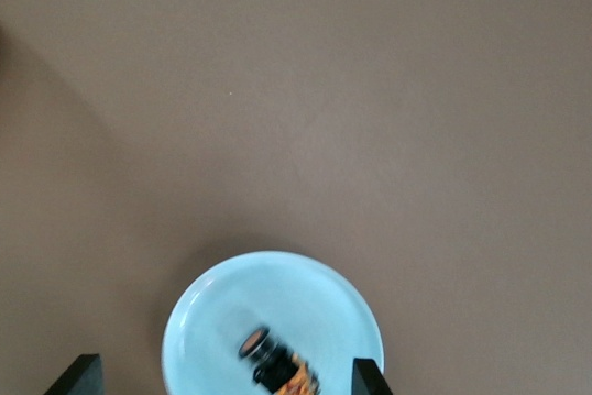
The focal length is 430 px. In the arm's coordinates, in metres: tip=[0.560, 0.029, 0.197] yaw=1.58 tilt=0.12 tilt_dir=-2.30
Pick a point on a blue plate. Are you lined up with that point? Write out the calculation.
Blue plate: pixel (286, 293)
Spot straight below the gripper: (264, 277)
Gap right in the image ~ 0.018 m
Gap up in the image ~ -0.013 m
Image right, in the arm's axes = (cos(yaw), sin(yaw)) = (cos(1.58), sin(1.58)) = (-0.009, 1.000)
Image up, in the arm's axes = (-sin(yaw), cos(yaw)) = (-1.000, -0.009)
Move = gap right * image right + gap up * image up = 0.018 * (-0.009, 1.000) + (-0.013) * (-1.000, -0.009) = (0.013, 0.018) m
New position = tip + move = (0.560, 0.029) + (0.013, 0.018) = (0.573, 0.047) m
Length of the move = sqrt(0.013**2 + 0.018**2) = 0.022 m
Lined up (within 0.02 m)? 0.022 >= 0.02, so no
